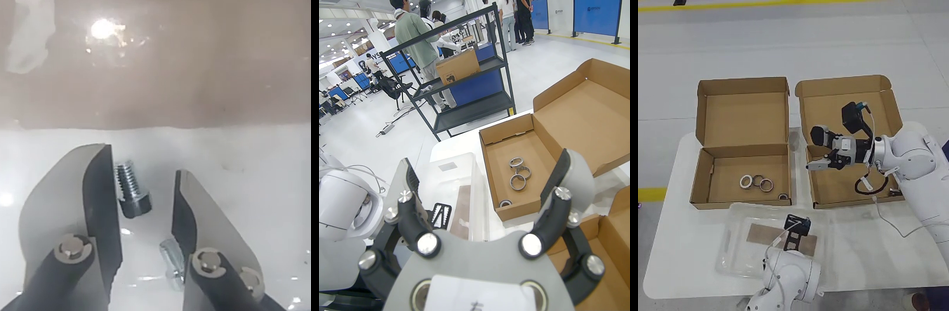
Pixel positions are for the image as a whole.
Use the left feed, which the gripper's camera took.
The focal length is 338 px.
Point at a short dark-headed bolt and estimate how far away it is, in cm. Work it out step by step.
Location: (134, 192)
Opposite edges: (122, 163), (139, 215)
Size in the image = sqrt((139 - 122)**2 + (215 - 163)**2) = 55 px
Real size ~ 2.1 cm
Depth = focal length * real size / size in the image = 338 * 2.1 / 55 = 12.9 cm
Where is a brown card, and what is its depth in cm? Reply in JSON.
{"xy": [74, 28], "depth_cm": 11.3}
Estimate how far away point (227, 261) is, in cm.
9.2
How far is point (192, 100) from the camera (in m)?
0.119
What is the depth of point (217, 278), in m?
0.087
